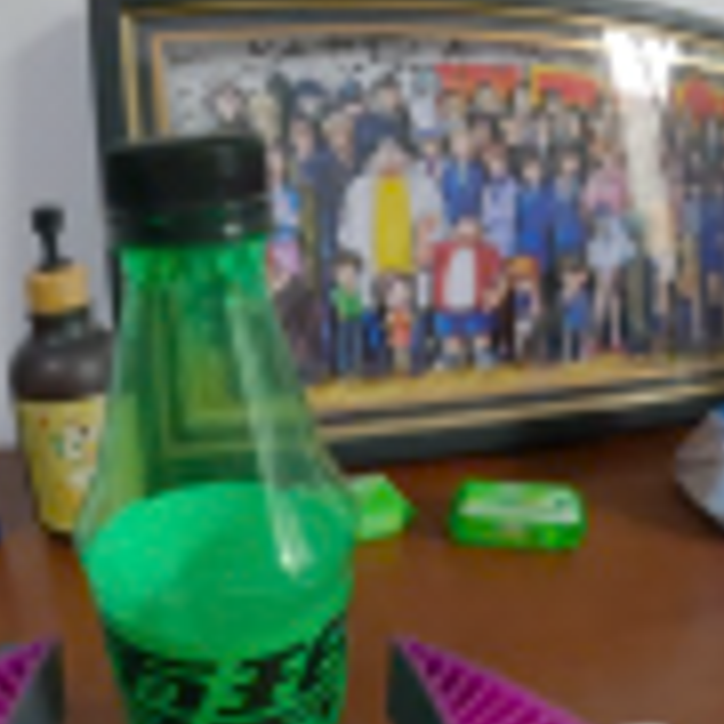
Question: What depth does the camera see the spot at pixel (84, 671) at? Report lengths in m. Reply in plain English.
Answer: In this image, the depth of the spot at pixel (84, 671) is roughly 0.308 m.

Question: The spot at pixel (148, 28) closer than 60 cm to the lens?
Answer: yes

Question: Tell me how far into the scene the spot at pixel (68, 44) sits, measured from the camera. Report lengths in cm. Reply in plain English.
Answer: The spot at pixel (68, 44) is at a depth of 45.3 cm.

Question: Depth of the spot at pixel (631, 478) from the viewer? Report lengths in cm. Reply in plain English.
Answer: Seen from the camera, the spot at pixel (631, 478) lies at a depth of 49.8 cm.

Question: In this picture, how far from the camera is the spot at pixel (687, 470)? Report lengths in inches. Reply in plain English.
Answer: The spot at pixel (687, 470) sits 18.4 in from the camera.

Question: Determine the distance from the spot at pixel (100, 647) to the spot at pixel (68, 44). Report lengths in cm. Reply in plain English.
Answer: As the crow flies, the spot at pixel (100, 647) to the spot at pixel (68, 44) is 41.7 cm.

